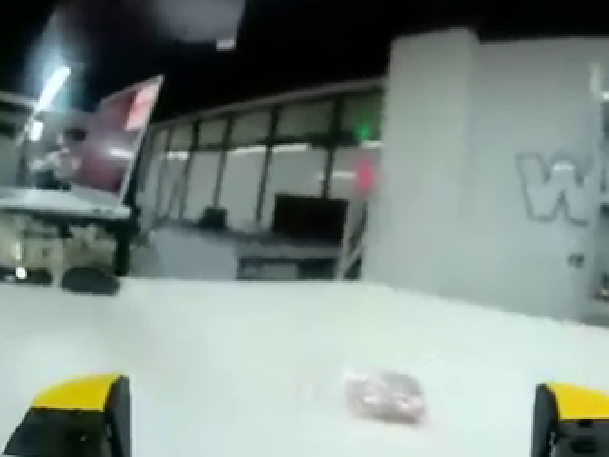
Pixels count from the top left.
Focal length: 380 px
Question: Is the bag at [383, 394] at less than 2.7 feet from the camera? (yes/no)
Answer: yes

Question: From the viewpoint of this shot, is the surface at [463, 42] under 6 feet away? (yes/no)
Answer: no

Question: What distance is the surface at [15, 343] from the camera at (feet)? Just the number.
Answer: 1.0

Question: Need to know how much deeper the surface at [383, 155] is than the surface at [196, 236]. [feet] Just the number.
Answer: 1.5

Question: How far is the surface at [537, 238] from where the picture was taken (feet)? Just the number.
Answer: 7.5

